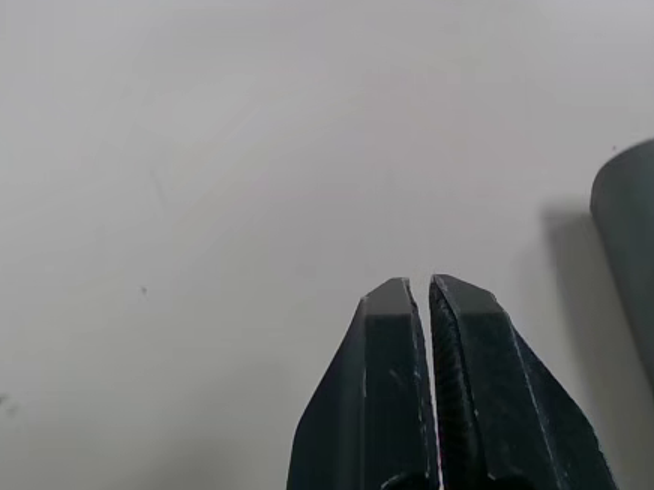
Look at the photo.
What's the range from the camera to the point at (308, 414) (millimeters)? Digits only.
69
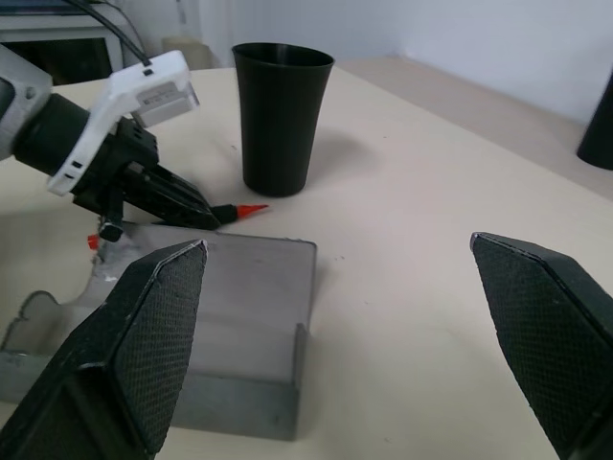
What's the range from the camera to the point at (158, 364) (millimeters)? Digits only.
70
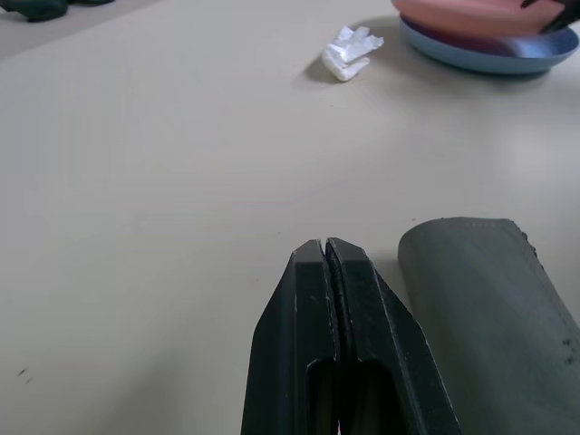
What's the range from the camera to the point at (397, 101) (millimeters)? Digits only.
317
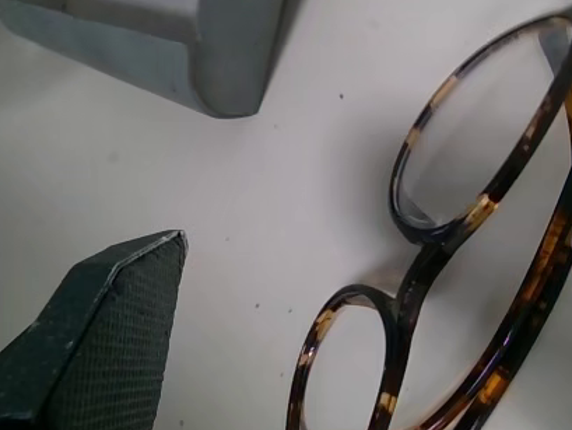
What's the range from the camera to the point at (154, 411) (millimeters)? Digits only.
87
